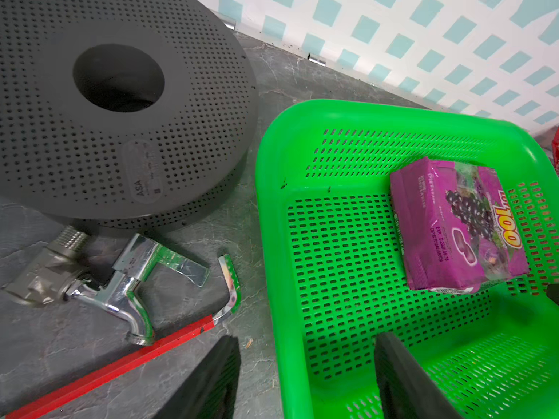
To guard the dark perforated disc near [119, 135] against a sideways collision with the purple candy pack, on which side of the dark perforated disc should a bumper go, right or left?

Right

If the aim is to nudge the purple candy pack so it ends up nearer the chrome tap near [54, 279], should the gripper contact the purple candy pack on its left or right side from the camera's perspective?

Right

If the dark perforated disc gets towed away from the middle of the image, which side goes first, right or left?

Left

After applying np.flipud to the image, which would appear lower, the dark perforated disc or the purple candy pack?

The dark perforated disc

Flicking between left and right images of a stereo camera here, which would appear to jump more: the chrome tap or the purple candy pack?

The chrome tap

